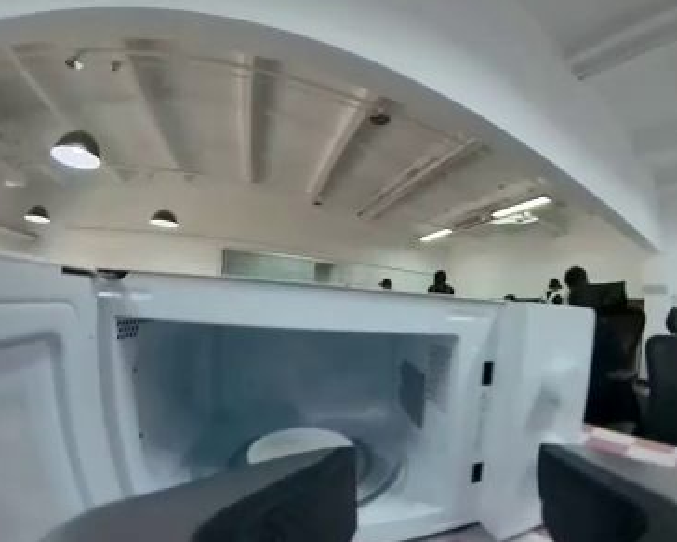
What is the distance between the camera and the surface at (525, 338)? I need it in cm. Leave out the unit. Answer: 19
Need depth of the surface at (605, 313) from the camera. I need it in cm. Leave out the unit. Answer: 94
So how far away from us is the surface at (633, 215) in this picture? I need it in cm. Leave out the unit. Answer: 203
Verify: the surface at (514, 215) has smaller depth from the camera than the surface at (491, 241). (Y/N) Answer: Y
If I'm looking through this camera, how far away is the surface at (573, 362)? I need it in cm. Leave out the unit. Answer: 19
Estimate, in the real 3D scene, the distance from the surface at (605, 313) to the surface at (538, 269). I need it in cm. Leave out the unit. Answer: 432
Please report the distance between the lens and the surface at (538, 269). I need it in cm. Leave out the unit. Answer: 446
